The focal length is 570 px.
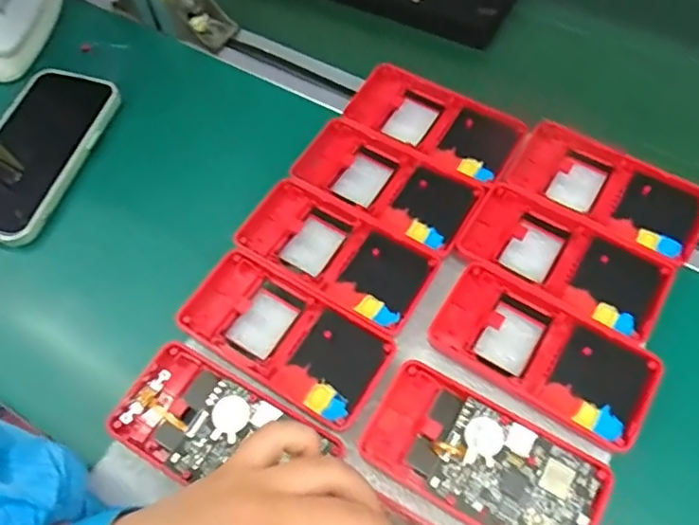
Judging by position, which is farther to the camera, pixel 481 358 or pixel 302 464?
pixel 481 358

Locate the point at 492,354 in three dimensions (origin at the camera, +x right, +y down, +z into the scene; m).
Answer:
(0.084, 0.054, 0.334)

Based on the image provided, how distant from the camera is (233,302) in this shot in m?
0.351

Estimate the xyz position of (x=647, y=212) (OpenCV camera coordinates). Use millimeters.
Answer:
(195, -33, 372)

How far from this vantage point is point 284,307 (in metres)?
0.360

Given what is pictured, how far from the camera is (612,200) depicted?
381 mm

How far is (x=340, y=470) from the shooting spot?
26.6cm

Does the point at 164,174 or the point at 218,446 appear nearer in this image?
the point at 218,446

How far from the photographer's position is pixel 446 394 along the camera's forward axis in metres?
0.319

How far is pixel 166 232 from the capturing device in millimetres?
552

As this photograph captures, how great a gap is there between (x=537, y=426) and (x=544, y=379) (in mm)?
29

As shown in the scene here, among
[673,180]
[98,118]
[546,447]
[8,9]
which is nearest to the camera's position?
[546,447]

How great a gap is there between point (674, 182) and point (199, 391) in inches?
13.14

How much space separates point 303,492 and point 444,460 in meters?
0.083

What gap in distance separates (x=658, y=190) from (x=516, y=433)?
0.196 metres

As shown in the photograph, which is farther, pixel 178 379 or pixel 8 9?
pixel 8 9

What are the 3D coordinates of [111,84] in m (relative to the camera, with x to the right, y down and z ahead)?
(-0.191, -0.142, 0.456)

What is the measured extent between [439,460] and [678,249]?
20.2cm

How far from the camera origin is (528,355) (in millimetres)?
335

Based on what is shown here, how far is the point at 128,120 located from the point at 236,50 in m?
0.119

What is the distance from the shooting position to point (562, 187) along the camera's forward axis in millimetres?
387

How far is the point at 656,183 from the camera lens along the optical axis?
1.251 feet

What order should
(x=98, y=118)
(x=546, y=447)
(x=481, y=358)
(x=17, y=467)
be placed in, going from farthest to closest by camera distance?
(x=98, y=118), (x=481, y=358), (x=546, y=447), (x=17, y=467)
